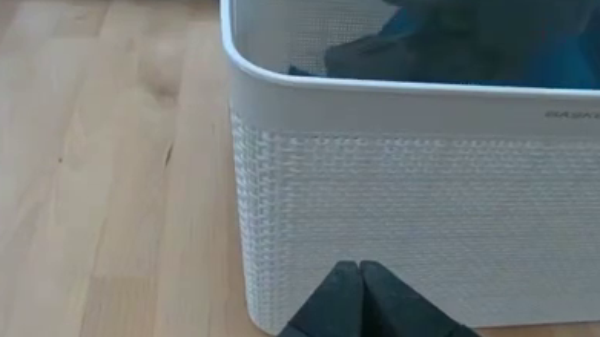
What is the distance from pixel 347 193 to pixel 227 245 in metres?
0.188

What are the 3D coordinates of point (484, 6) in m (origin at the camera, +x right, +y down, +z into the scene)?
(0.108, -0.094, 0.299)

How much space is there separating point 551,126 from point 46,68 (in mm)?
479

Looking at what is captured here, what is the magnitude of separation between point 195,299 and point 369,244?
15.4cm

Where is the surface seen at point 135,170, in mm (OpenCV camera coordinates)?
(-137, 3, 422)

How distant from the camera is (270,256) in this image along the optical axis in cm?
24.7

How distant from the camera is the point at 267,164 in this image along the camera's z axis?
197mm

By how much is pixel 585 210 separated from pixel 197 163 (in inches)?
11.88

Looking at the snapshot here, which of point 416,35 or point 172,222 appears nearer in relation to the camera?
point 416,35

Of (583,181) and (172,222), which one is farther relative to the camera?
(172,222)

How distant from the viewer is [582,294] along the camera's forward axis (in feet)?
1.035

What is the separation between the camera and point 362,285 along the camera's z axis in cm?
9.3

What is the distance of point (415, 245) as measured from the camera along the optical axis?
0.248 meters

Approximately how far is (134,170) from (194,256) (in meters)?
0.103

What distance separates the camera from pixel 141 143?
446 mm

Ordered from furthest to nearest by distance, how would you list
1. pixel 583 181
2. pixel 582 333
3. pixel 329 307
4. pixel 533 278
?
pixel 582 333 → pixel 533 278 → pixel 583 181 → pixel 329 307

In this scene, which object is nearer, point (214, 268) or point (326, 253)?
point (326, 253)

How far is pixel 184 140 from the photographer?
1.492 ft

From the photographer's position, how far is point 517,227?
0.801 feet

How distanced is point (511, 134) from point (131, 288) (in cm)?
26.7

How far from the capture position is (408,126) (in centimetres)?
18.3

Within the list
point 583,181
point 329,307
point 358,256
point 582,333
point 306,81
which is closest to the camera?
point 329,307

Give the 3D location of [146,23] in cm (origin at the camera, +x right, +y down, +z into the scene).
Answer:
(-17.4, -16.4, 58.6)
